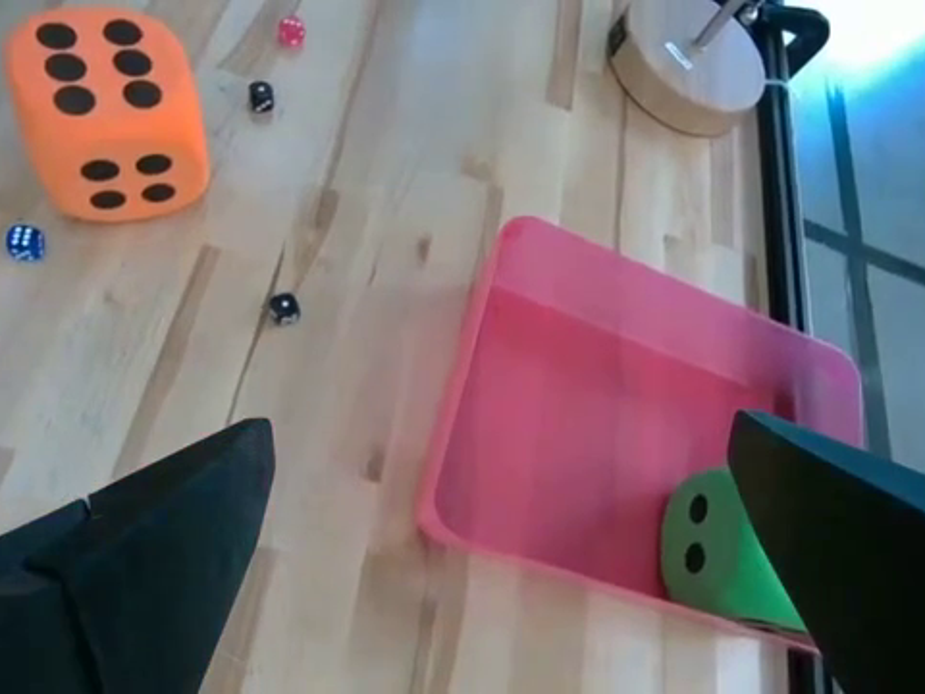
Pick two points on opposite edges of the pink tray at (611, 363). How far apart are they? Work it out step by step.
True size: about 18.8 cm
Edge pixels: (605, 588), (696, 289)
Size in the image = sqrt((696 - 605)^2 + (588 - 289)^2) = 313 px
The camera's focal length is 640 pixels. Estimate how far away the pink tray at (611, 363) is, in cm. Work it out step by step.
Depth = focal length * true size / size in the image = 640 * 18.8 / 313 = 38.4 cm
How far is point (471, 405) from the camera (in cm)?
38.3
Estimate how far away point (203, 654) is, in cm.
8.4
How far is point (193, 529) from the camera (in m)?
0.080
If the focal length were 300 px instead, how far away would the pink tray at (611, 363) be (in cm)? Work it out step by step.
Depth = focal length * true size / size in the image = 300 * 18.8 / 313 = 18.0 cm
